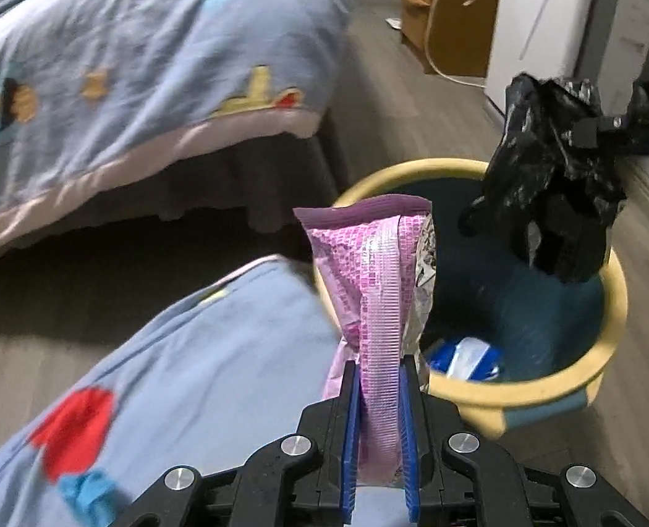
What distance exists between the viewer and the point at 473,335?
472 mm

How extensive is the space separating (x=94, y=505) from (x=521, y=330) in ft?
1.53

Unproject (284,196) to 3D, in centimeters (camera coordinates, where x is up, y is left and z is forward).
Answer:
(8.8, 5.4, 49.8)

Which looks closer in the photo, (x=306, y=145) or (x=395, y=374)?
(x=395, y=374)

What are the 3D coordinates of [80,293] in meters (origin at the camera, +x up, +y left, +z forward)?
(-0.053, 0.484, 0.637)

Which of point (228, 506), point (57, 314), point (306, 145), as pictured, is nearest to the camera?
point (228, 506)

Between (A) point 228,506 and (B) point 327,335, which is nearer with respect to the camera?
(A) point 228,506

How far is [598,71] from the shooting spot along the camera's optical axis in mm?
585

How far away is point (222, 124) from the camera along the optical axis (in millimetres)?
306

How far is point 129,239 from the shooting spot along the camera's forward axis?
0.72 metres

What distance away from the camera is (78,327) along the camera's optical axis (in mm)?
586

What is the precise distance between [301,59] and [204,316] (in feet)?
0.72

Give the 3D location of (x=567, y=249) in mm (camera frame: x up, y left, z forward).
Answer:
(9, -136, 183)

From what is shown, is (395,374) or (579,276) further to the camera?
(579,276)

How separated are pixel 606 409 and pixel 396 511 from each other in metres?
0.43

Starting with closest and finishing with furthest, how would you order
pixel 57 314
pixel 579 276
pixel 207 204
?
pixel 579 276 → pixel 207 204 → pixel 57 314

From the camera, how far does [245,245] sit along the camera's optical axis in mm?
683

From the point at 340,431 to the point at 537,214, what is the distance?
0.523 ft

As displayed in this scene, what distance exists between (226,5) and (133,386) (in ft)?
1.08

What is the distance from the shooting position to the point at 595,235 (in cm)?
17.4

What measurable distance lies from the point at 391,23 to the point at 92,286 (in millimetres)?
1972

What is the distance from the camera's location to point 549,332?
363 millimetres

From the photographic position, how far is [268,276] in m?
0.32
